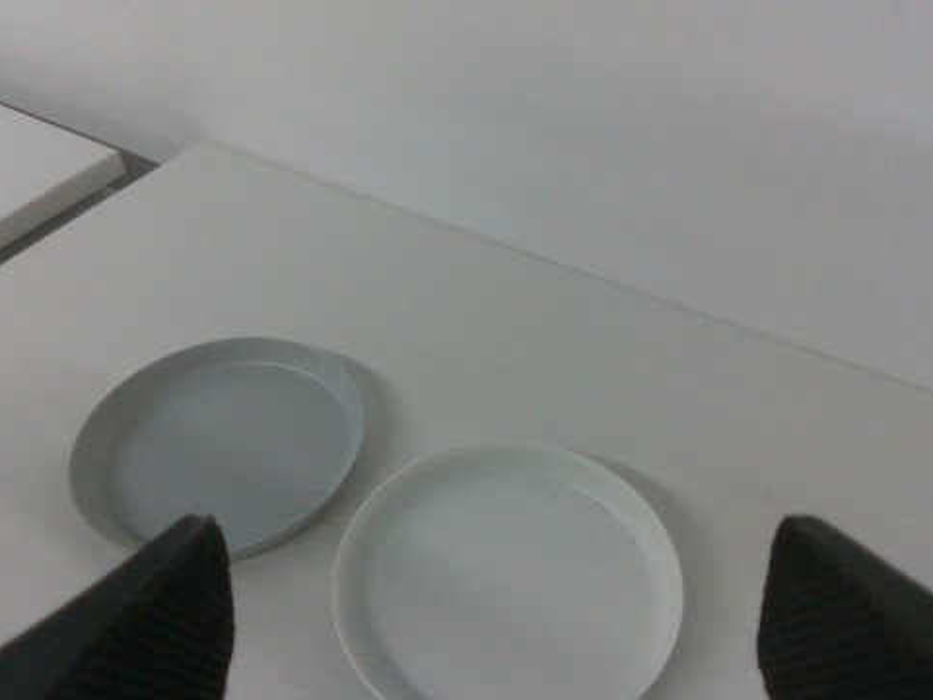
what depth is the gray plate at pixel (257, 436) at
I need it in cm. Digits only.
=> 58.4
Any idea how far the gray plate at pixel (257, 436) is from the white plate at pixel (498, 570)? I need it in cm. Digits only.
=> 18.9
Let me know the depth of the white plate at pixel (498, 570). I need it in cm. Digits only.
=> 49.9
